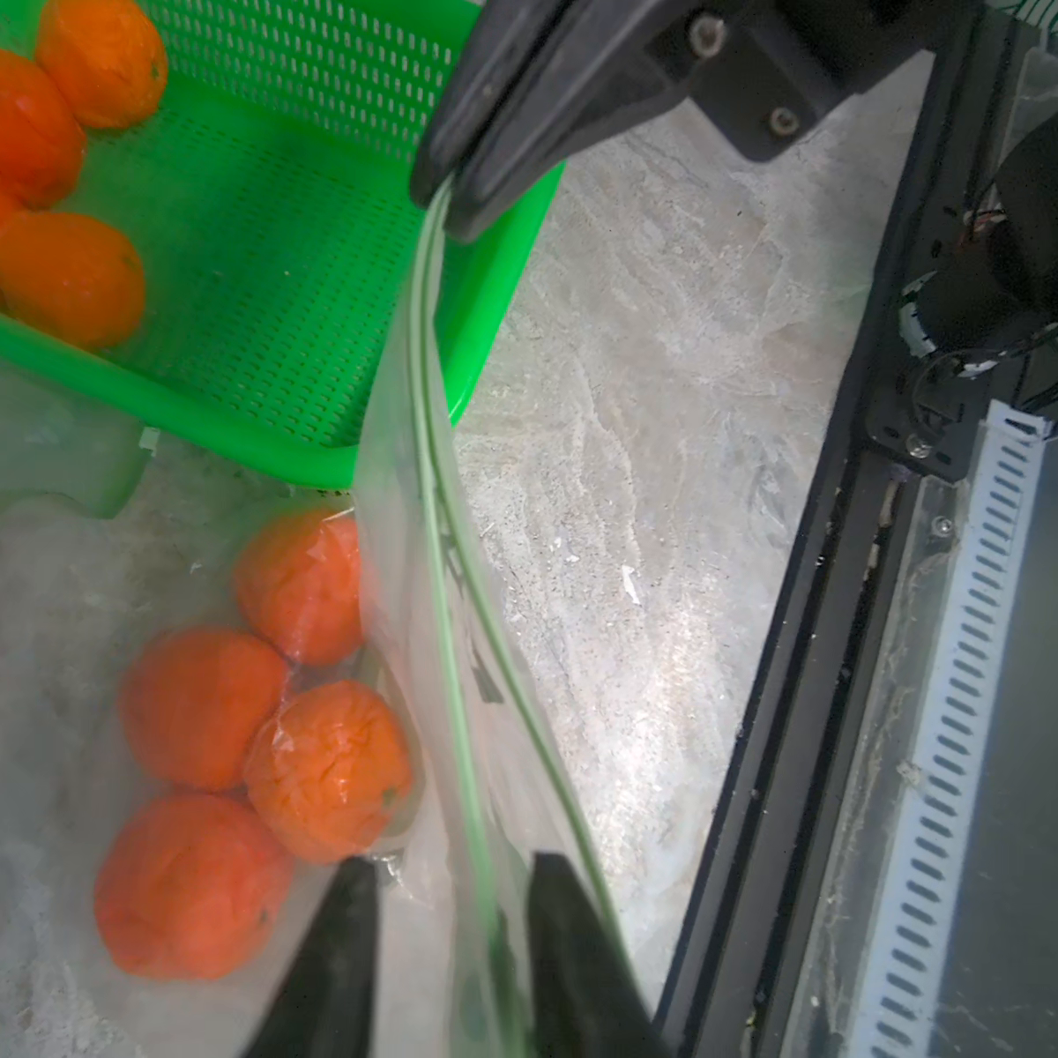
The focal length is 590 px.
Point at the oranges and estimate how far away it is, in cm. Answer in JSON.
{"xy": [199, 705], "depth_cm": 26.4}
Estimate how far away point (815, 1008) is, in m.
0.30
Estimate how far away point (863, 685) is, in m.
0.34
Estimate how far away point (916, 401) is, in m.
0.37
